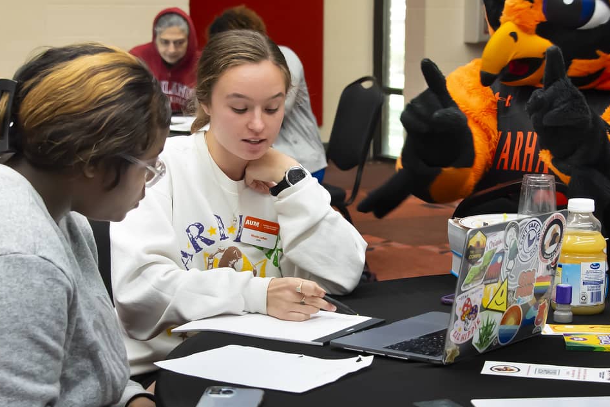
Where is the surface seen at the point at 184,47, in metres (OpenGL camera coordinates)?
(-0.62, 0.79, -4.87)

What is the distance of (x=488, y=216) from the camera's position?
6.56 ft

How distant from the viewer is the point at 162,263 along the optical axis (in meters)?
1.79

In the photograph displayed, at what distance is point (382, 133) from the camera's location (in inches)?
300

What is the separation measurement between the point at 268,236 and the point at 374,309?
33 centimetres

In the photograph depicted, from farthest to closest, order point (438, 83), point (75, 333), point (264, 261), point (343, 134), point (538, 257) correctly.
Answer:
point (343, 134)
point (438, 83)
point (264, 261)
point (538, 257)
point (75, 333)

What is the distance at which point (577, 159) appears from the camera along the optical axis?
2.24m

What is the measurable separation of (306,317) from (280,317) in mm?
48

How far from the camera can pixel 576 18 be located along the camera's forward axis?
261 cm

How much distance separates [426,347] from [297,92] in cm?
276

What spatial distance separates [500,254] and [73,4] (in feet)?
15.9

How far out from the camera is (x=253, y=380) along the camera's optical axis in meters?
1.37

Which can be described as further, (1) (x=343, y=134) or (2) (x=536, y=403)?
(1) (x=343, y=134)

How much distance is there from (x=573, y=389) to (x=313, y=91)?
6.26 metres

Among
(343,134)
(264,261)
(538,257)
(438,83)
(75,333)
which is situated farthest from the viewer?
(343,134)

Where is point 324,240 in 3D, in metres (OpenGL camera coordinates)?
(0.04, -0.08, -1.96)

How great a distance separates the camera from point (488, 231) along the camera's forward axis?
4.62 feet

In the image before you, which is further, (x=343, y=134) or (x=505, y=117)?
(x=343, y=134)

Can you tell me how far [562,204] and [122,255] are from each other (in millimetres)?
1204

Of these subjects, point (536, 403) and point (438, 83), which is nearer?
point (536, 403)

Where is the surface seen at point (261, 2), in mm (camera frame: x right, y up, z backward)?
(-331, 1539, -7304)

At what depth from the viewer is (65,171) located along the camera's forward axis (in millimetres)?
1298

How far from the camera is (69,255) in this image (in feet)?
4.28
